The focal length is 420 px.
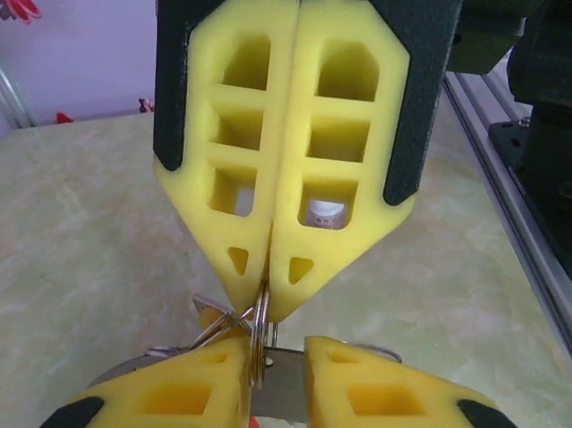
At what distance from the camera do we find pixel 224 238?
0.271 ft

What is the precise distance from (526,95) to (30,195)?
54.5cm

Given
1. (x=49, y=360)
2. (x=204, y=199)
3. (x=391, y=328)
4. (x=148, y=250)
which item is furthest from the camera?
(x=148, y=250)

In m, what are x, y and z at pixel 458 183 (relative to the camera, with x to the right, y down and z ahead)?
(0.161, -0.028, 0.392)

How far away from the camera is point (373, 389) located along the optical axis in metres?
0.073

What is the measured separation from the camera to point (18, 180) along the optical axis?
0.550 m

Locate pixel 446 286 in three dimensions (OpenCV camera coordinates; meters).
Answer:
(0.114, 0.052, 0.303)

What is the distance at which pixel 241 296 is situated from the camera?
0.086 metres

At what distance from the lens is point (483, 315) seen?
280 mm

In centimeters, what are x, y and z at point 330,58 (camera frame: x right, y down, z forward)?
(0.8, -2.8, 7.5)

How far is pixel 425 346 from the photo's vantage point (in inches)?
10.59

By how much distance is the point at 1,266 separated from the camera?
16.03 inches

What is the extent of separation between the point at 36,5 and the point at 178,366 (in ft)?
2.474

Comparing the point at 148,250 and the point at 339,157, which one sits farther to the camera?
the point at 148,250

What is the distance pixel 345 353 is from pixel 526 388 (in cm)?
21.3

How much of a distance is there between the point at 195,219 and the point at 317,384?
0.038 meters

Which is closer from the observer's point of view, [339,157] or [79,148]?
[339,157]

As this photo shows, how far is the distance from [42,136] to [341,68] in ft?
2.372

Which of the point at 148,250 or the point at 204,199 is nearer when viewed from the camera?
the point at 204,199

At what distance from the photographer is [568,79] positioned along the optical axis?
280mm

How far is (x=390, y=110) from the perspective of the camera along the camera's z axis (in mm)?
72

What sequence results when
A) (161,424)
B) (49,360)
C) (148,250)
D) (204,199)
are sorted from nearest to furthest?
(161,424), (204,199), (49,360), (148,250)
